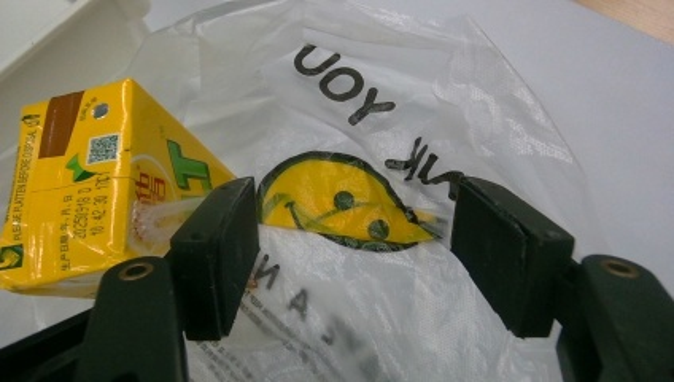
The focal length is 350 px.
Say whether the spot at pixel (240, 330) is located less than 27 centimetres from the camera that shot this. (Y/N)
Y

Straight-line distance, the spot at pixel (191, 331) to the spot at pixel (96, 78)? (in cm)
19.2 centimetres

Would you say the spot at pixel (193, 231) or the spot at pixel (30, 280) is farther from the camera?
The spot at pixel (30, 280)

